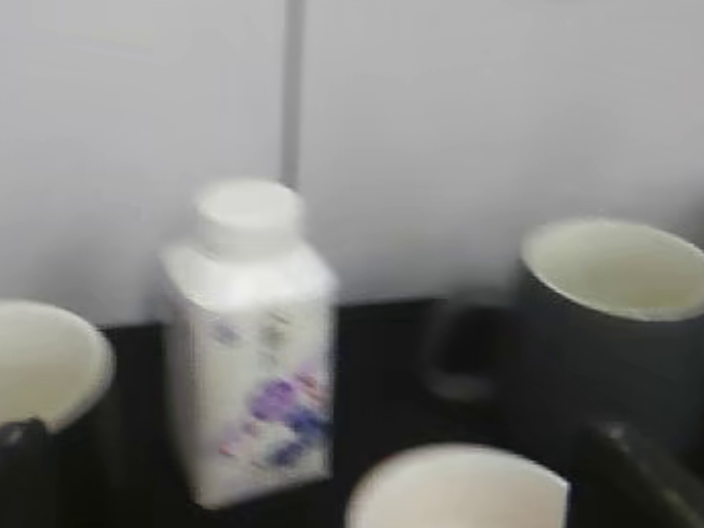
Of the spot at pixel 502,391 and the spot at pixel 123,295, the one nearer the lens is the spot at pixel 502,391.
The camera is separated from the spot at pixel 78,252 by 48.4 cm.
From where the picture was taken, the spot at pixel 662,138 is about 55.2 cm away.
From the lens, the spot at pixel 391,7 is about 46.7 cm away.
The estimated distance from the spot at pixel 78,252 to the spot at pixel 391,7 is 19.1 cm.
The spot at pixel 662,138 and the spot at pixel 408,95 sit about 15.1 cm from each other.
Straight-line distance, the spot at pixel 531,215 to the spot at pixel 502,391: 14.6 cm.
